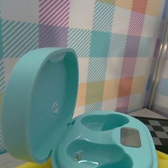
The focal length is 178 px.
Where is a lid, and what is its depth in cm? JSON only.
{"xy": [39, 107], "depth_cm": 7.2}
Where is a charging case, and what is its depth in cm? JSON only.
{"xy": [106, 166], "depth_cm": 6.7}
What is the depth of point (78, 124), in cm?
8.3
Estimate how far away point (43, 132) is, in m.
0.074
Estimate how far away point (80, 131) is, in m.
0.078
